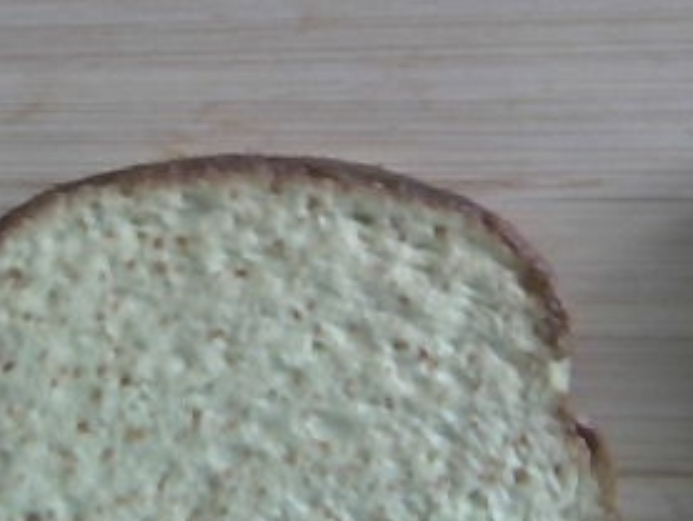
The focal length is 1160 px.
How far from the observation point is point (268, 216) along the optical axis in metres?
0.175

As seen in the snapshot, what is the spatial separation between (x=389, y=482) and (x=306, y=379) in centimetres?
1.9

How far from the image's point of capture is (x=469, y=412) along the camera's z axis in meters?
0.178

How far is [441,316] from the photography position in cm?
17.7

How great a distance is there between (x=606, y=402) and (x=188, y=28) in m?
0.092

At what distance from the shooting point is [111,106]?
0.193m

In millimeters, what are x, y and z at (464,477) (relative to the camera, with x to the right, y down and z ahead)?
(17, 32, 179)

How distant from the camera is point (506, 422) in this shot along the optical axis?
0.178 metres

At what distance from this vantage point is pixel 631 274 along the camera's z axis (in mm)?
194

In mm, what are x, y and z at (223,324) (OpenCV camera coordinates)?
(-19, 10, 176)

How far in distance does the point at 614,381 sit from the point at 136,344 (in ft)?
0.257

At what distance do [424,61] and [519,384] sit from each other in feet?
0.178

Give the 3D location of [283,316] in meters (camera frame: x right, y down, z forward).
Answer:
(-0.009, 0.008, 0.176)

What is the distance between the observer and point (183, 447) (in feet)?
0.584

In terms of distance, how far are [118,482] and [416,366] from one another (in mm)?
49

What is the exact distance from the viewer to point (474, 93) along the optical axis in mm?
192

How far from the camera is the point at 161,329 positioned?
0.176 meters
